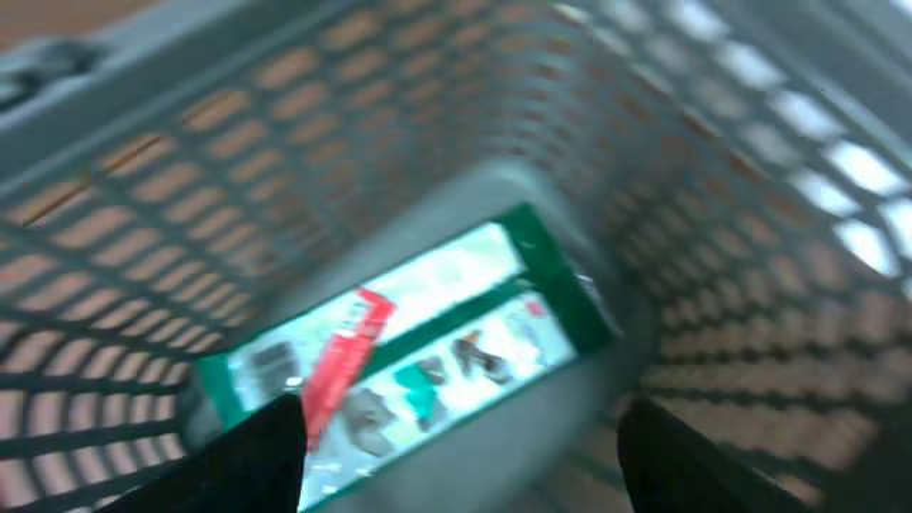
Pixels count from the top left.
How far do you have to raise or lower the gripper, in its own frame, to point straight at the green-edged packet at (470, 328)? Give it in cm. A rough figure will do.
You'd move 14 centimetres down.
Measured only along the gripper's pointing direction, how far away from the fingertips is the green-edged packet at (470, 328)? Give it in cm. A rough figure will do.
24 centimetres along the approach axis.
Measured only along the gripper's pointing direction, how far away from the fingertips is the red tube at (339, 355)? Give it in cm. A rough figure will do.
22 centimetres along the approach axis.
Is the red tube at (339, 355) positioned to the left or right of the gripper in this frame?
Left, judging by the image.
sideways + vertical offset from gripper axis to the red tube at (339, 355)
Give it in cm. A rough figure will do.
Move 9 centimetres left and 15 centimetres down.
